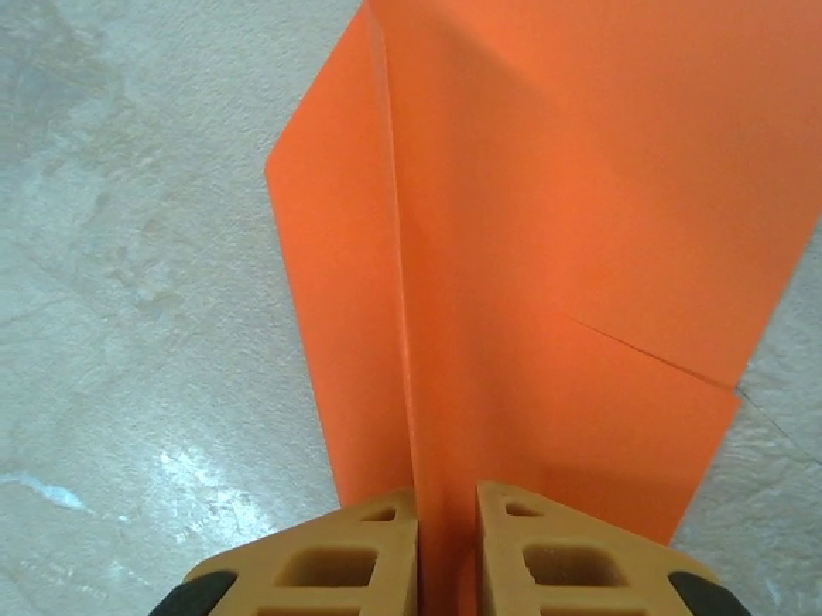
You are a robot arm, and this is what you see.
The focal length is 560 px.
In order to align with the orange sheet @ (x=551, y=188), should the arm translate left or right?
right
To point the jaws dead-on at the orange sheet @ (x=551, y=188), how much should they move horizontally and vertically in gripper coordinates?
1.8 centimeters to the right, then 4.6 centimeters up
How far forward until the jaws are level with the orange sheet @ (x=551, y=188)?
approx. 3.4 centimeters
